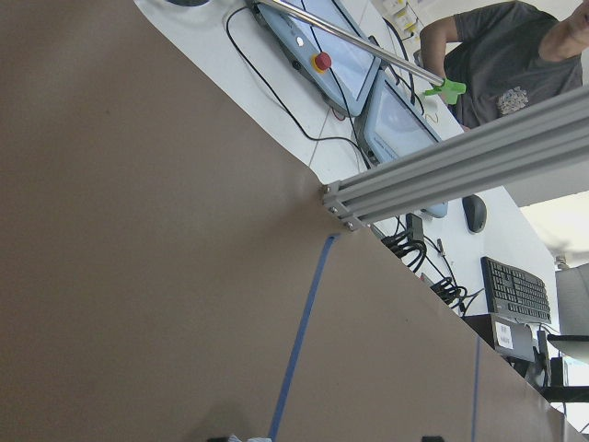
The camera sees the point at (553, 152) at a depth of 38.4 centimeters.
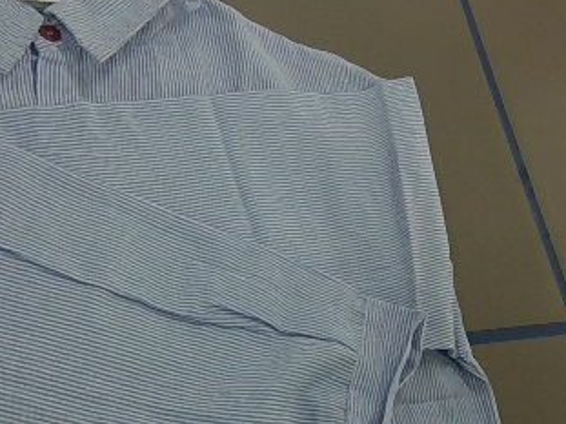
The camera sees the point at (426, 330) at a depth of 54.1 centimeters.
